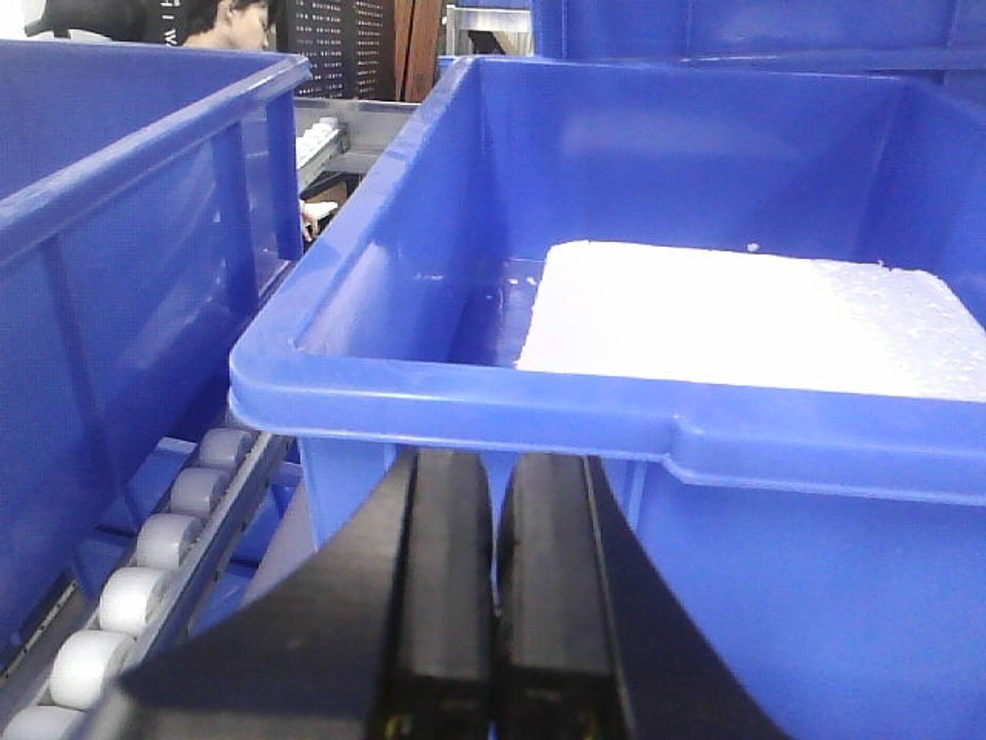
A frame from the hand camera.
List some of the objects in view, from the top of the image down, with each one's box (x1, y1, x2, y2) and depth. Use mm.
- blue plastic bin: [532, 0, 986, 102], 566 mm
- blue plastic bin: [0, 42, 308, 644], 381 mm
- blue plastic bin: [231, 59, 986, 740], 209 mm
- roller conveyor: [296, 99, 418, 190], 1040 mm
- white foam block: [516, 242, 986, 401], 404 mm
- roller conveyor: [0, 427, 288, 740], 350 mm
- white foam block: [134, 513, 202, 569], 374 mm
- white foam block: [99, 567, 171, 637], 342 mm
- white foam block: [49, 631, 134, 711], 313 mm

